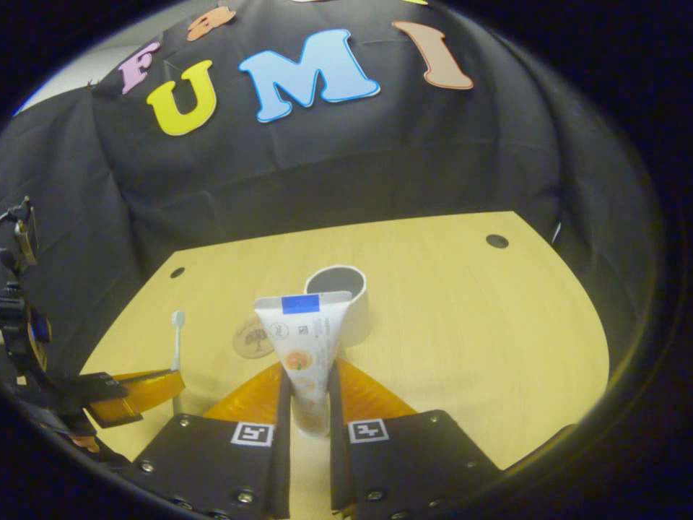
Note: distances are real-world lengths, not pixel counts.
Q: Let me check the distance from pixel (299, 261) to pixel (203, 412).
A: 38.3 cm.
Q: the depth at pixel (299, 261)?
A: 49.2 cm.
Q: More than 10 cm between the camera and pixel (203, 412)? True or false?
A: True.
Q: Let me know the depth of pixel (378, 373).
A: 25.7 cm.
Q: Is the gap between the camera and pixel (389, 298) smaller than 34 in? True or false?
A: True.
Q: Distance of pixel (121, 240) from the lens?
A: 62.1 cm.
